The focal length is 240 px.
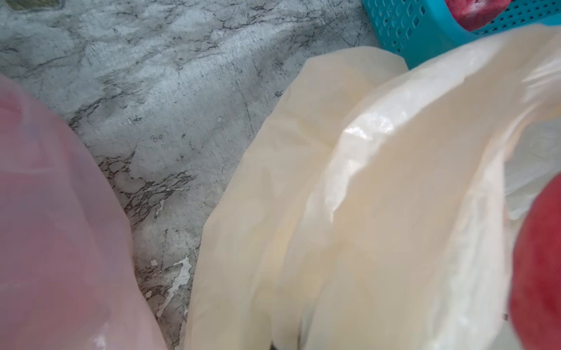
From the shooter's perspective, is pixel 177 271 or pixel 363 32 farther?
pixel 363 32

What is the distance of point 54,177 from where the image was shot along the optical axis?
14.1 cm

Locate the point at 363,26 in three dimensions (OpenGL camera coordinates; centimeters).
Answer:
(9.0, 15.1, -25.6)

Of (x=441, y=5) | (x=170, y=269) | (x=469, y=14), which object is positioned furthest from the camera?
(x=469, y=14)

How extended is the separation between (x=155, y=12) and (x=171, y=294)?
243 mm

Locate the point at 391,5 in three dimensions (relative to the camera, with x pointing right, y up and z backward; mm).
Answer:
(96, 138, -203)

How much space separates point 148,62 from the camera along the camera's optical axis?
0.23 m

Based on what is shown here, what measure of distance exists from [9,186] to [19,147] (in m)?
0.03

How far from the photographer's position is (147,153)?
0.22m

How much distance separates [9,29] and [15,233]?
0.21 meters

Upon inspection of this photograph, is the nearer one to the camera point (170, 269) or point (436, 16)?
point (436, 16)

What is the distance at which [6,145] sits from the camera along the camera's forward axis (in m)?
0.14

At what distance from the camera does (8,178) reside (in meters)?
0.13

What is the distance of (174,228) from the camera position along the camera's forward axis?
210 mm

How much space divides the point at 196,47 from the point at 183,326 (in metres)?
0.23

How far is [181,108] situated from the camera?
225 millimetres

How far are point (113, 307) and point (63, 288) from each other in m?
0.03

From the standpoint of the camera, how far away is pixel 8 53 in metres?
0.22

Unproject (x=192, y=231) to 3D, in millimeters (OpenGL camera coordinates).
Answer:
(-74, -46, -211)

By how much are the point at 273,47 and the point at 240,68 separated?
0.04 metres

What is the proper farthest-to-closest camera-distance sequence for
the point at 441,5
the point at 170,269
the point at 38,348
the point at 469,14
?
the point at 469,14 > the point at 170,269 > the point at 441,5 > the point at 38,348

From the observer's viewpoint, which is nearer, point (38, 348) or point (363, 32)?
point (38, 348)

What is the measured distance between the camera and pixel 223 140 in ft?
0.74
